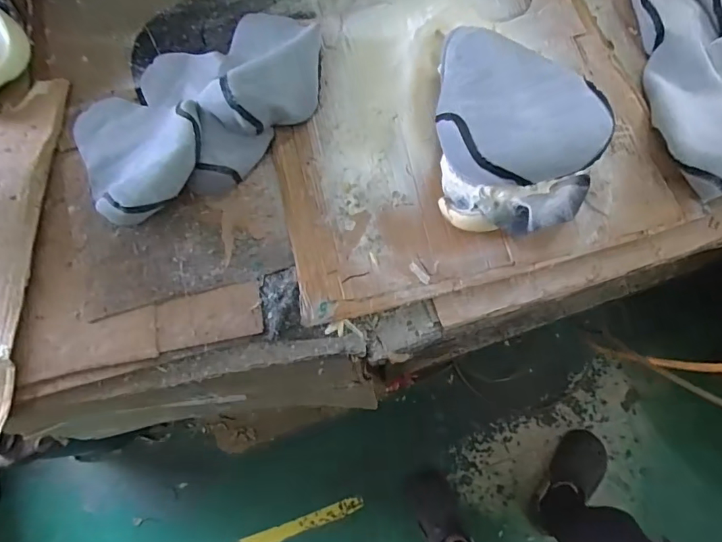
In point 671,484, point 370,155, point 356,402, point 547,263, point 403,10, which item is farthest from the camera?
point 671,484

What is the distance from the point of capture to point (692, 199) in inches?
25.48

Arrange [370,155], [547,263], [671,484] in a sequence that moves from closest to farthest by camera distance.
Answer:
[547,263]
[370,155]
[671,484]

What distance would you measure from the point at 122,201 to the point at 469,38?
1.885 feet

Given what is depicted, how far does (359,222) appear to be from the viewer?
27.76 inches

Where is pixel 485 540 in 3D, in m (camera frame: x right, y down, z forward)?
(0.336, 0.725, 1.205)

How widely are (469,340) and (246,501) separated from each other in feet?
2.658

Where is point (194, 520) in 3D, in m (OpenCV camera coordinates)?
(-0.497, 0.741, 1.323)

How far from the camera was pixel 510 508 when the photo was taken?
1230 mm

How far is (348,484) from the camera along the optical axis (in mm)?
1286

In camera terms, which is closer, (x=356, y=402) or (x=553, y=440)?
(x=356, y=402)

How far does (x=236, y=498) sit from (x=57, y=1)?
1.314 m

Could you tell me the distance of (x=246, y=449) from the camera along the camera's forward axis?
1327 mm

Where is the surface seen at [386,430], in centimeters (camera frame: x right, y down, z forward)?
(7.6, 47.3, 132.2)

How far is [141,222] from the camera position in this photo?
2.387 ft

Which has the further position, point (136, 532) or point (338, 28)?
point (136, 532)

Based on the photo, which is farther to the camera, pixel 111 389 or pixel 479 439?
pixel 479 439

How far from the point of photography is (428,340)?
685mm

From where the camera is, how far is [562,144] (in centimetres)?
53.9

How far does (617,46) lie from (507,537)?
1.185 meters

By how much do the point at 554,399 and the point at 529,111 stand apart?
3.321ft

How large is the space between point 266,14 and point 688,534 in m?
1.606

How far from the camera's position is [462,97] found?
1.972 ft
